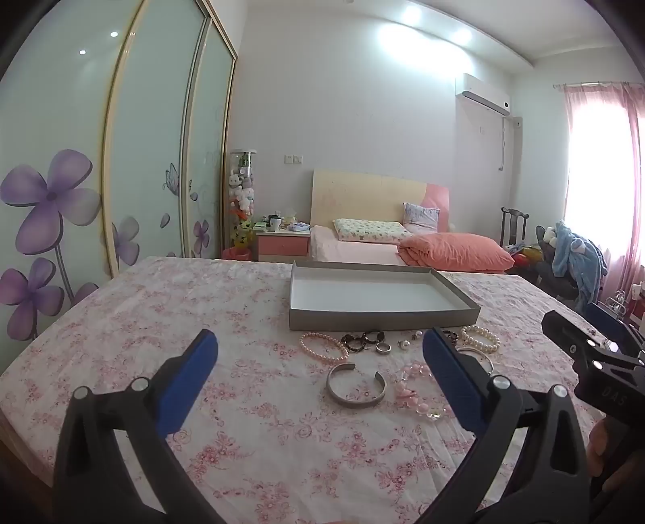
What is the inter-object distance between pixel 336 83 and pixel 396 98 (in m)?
0.645

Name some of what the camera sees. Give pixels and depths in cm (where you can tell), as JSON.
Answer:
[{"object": "silver cuff", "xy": [356, 399], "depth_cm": 23.1}, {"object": "shallow grey tray", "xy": [379, 317], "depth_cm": 34.2}, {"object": "white pearl bracelet", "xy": [480, 339]}, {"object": "bed", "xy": [403, 242], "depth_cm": 174.7}, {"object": "nightstand", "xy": [282, 242], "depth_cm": 212.4}, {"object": "pink pearl bracelet", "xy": [323, 349]}]

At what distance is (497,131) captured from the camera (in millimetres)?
2245

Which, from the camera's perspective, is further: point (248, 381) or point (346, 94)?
point (346, 94)

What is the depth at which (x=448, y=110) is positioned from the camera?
2150 mm

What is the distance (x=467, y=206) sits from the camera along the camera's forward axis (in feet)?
8.331

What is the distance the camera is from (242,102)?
198.3 centimetres

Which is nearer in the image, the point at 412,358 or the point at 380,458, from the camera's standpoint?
the point at 380,458

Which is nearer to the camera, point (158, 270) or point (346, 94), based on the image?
point (158, 270)

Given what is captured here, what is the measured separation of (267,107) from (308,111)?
41.1 centimetres

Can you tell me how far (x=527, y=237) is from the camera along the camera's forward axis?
2240 millimetres

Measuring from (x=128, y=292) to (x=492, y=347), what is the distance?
65.1 centimetres

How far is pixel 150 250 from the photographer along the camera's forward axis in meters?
1.107

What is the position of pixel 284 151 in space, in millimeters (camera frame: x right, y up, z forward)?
(-354, 1078, 2204)

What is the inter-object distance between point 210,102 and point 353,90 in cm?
138.9

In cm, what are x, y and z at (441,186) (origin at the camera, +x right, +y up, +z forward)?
(130.4, 83.3, 239.0)

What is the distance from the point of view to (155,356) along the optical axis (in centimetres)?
24.4

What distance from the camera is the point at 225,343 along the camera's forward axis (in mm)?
298
